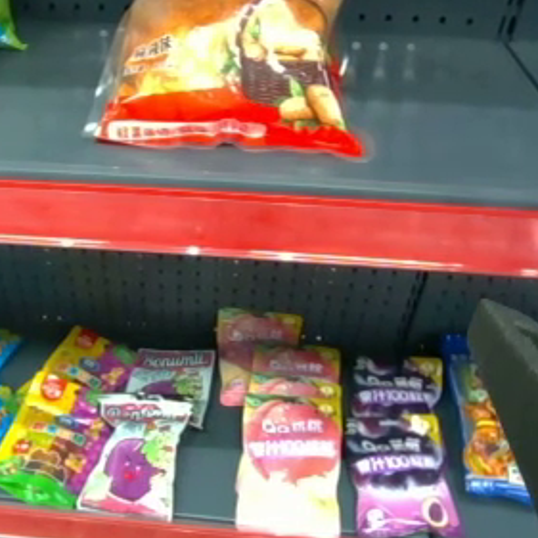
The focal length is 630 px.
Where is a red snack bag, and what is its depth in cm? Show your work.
Position in the image: (221, 71)
Edge pixels: (106, 74), (337, 74)
Span in pixels = 337 - 106 = 231 px
True span ~ 15.7 cm
Distance from the camera = focal length * true span / span in pixels = 630 * 15.7 / 231 = 42.8 cm
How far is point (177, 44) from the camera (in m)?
0.415
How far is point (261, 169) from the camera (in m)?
0.397
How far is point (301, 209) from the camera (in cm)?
38.3
